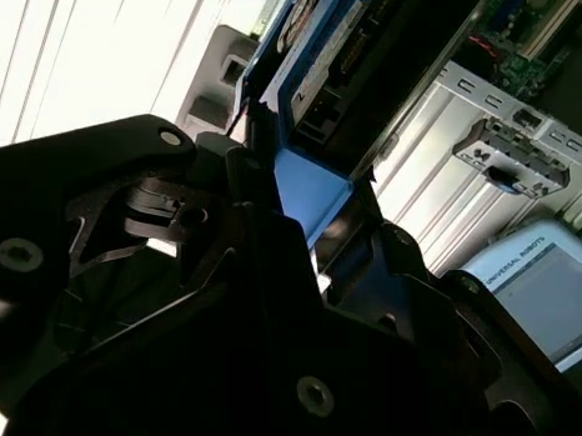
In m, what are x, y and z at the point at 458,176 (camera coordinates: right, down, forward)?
(0.183, -0.046, 0.548)

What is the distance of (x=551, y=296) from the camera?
1.980ft

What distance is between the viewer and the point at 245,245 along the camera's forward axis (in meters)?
0.088

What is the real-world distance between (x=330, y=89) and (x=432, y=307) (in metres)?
0.065

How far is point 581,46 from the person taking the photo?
45.0 centimetres

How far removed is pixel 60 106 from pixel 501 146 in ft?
1.357

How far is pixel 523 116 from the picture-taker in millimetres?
322

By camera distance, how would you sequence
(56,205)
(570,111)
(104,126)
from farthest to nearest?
(570,111) > (104,126) > (56,205)

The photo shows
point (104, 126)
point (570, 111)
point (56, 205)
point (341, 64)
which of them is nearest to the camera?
point (56, 205)

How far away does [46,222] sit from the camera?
72 mm

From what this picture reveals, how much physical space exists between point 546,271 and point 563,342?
0.126 m

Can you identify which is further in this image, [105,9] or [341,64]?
[105,9]

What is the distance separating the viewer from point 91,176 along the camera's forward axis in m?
0.085

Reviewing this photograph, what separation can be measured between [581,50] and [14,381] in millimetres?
518

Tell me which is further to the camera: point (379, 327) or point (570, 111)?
point (570, 111)

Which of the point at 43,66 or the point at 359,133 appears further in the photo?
the point at 43,66

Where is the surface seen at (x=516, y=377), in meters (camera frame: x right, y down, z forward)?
(0.047, 0.033, 0.107)

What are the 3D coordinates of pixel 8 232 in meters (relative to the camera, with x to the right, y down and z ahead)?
(-0.040, 0.002, 0.068)

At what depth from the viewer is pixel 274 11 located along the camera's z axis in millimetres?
443

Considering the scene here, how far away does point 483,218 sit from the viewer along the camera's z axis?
22.79 inches

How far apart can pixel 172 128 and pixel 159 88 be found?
401mm

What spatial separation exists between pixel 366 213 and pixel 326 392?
68mm

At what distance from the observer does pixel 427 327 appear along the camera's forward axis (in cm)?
9.5
